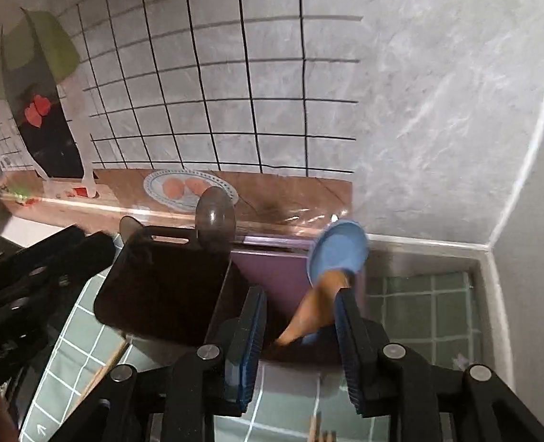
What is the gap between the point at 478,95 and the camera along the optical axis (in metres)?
0.151

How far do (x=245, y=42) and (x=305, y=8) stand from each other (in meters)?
0.049

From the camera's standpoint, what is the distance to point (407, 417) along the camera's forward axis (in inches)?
1.81

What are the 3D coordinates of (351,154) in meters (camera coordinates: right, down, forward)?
(0.061, -0.052, 0.218)

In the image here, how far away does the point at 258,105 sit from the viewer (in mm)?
211

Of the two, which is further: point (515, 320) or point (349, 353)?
point (515, 320)

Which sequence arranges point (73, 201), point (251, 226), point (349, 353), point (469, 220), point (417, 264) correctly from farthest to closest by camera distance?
point (73, 201) → point (251, 226) → point (417, 264) → point (469, 220) → point (349, 353)

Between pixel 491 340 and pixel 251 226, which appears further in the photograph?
pixel 251 226

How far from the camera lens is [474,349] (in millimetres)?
191

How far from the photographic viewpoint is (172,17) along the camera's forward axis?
173mm

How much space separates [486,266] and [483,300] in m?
0.036

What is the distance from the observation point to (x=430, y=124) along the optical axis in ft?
0.591

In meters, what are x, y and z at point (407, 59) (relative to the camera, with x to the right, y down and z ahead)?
(0.086, -0.106, 0.155)

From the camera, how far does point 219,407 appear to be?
65mm

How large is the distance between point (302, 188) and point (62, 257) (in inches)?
7.69

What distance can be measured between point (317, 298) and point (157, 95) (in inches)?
8.25

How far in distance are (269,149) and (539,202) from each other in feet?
0.733

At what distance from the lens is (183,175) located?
11.17 inches

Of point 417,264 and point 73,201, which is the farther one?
point 73,201

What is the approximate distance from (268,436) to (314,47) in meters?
0.297

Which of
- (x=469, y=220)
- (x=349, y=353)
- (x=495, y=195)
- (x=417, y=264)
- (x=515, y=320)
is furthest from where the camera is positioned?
(x=417, y=264)

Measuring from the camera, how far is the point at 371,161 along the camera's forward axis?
0.711ft

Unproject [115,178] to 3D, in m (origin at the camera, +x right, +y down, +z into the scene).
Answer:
(-0.191, -0.051, 0.318)
